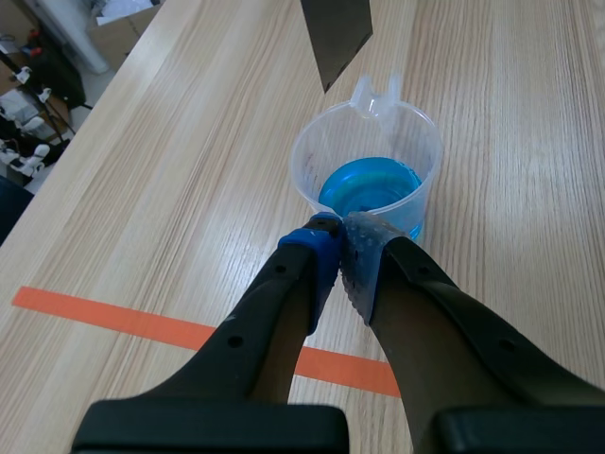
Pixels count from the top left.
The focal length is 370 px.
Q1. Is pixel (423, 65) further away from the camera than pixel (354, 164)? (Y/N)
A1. Y.

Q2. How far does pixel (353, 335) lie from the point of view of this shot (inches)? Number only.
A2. 10.2

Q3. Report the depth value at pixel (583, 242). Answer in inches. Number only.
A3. 10.0

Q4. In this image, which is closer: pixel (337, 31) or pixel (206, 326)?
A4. pixel (337, 31)

